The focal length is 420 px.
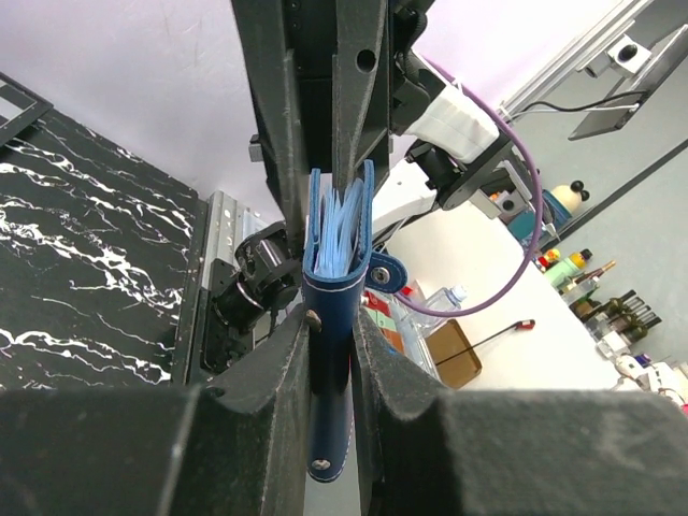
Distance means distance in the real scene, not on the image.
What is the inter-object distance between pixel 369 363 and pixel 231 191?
0.731 metres

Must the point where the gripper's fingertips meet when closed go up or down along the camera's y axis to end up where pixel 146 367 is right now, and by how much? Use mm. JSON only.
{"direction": "down", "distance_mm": 92}

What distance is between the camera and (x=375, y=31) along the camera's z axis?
0.562 ft

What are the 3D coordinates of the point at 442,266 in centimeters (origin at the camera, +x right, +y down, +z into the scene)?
(76.5, 3.3, 303.6)

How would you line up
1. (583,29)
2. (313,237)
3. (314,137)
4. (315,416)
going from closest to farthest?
(313,237) → (315,416) → (314,137) → (583,29)

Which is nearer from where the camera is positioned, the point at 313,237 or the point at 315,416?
the point at 313,237

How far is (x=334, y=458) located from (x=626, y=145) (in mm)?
3293

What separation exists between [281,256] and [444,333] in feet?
7.800

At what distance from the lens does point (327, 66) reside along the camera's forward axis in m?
0.195

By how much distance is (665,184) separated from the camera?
8.139ft

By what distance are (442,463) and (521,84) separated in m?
0.810

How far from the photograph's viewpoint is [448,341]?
8.723 feet

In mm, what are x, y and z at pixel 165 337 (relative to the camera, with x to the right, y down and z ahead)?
(-195, 86, 478)

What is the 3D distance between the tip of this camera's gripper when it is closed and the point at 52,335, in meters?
0.357

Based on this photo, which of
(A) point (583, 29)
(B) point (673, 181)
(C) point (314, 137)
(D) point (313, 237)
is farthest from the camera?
(B) point (673, 181)

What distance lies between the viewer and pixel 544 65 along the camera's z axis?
699 mm

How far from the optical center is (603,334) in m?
2.192

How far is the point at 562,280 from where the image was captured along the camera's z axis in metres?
2.491

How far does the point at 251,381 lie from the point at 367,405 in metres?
0.026

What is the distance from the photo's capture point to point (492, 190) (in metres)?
0.929

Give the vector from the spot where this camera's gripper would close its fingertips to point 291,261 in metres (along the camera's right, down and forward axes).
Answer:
(-0.050, -0.018, 0.342)

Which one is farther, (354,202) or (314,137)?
(314,137)

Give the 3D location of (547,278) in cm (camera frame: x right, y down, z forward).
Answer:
(127.5, 10.5, 252.2)

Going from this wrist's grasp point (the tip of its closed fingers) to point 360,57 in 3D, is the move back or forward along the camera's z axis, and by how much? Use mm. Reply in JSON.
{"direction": "forward", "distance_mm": 25}

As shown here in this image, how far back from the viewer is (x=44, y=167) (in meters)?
0.517

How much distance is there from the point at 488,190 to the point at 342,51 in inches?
32.70

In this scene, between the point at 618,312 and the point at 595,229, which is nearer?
the point at 618,312
